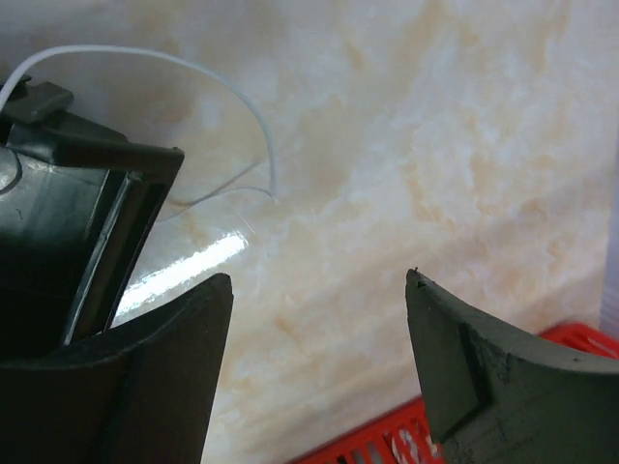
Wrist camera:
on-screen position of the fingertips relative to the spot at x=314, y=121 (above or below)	below
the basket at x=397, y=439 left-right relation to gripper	right
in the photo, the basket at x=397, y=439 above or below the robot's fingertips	below
